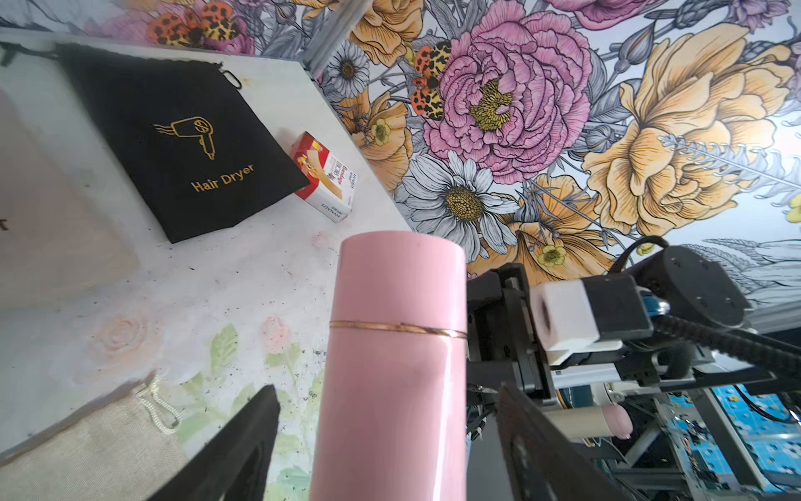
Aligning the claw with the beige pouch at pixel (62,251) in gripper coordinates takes 267 mm to the left and 21 mm down.
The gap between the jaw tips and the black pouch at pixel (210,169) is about 430 mm.
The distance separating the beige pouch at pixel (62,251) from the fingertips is 301 mm.
